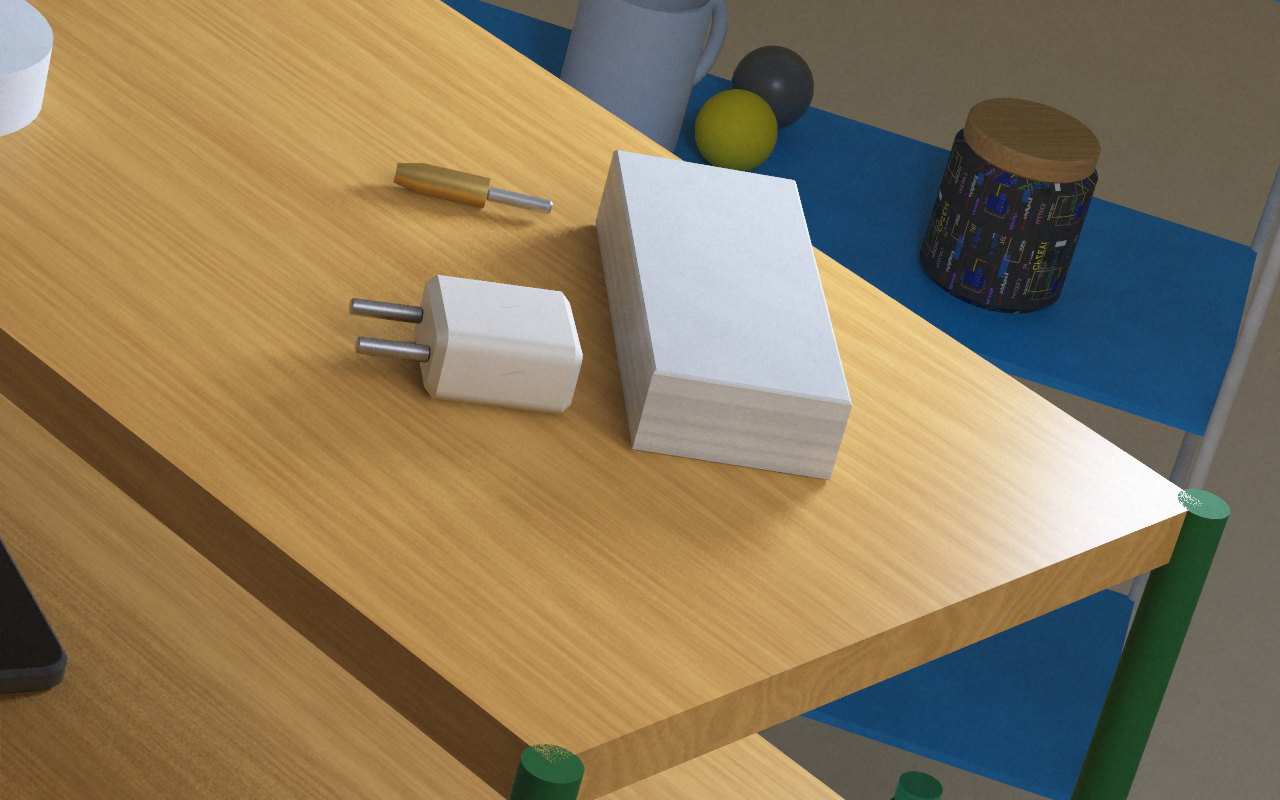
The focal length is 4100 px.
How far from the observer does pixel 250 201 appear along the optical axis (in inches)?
42.88

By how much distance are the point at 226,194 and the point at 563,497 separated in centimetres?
15.2

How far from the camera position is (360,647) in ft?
3.068

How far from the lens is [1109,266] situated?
2.520m

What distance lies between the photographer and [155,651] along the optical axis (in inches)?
45.87

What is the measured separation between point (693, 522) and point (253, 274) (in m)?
0.140

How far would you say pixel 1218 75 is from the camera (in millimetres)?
4227

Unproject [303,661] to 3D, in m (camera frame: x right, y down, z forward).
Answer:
(-0.097, 0.075, 1.178)

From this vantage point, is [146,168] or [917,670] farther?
[917,670]

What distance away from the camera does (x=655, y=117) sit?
2480 mm

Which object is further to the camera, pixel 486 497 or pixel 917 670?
pixel 917 670

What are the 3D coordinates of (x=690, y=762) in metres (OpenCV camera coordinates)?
(0.015, 0.104, 1.180)

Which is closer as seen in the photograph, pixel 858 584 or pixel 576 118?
pixel 858 584

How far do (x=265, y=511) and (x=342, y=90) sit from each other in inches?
9.02

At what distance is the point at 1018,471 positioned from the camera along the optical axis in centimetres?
106.0

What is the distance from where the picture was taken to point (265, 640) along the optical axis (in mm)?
1183

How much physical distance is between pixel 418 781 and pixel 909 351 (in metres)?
0.184
